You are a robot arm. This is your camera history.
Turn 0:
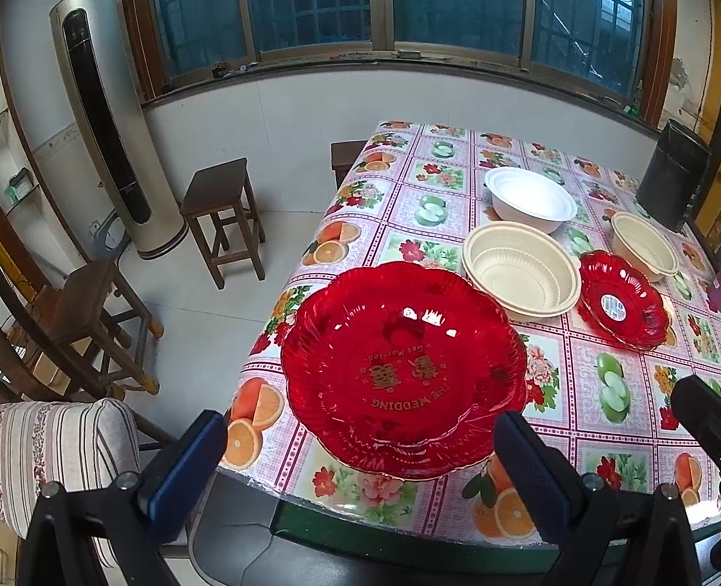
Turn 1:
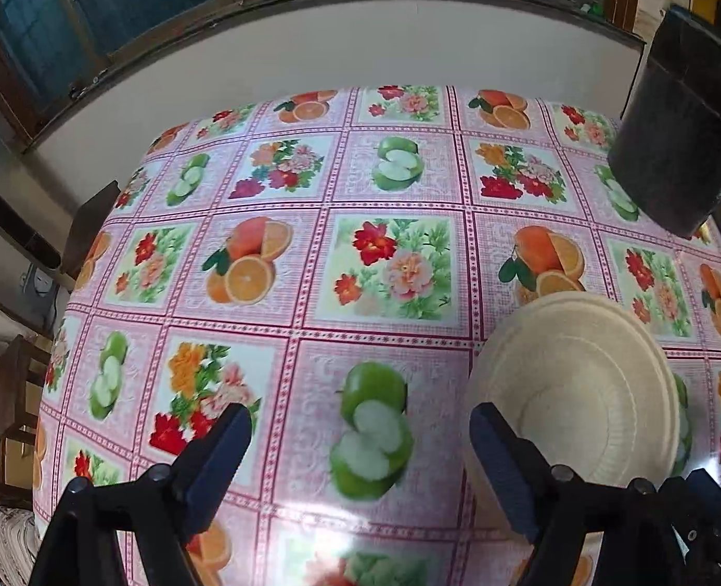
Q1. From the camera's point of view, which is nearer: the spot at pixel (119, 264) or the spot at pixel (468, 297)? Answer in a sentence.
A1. Between the spot at pixel (119, 264) and the spot at pixel (468, 297), the one more in the foreground is the spot at pixel (468, 297).

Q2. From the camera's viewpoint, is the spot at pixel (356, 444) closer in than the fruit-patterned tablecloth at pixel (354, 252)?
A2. Yes.

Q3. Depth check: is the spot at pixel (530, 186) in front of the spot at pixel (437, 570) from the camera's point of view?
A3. No.

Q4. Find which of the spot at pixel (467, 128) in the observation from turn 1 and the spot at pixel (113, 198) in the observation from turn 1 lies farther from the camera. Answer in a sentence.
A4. Measured from the camera, the farther of the spot at pixel (467, 128) in the observation from turn 1 and the spot at pixel (113, 198) in the observation from turn 1 is the spot at pixel (113, 198) in the observation from turn 1.

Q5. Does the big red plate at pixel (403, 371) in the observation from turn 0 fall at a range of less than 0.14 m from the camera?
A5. No.

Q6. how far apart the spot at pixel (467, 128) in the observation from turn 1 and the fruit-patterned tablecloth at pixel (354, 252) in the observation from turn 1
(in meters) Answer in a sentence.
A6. Taking depth into account, the spot at pixel (467, 128) in the observation from turn 1 and the fruit-patterned tablecloth at pixel (354, 252) in the observation from turn 1 are 0.225 m apart.

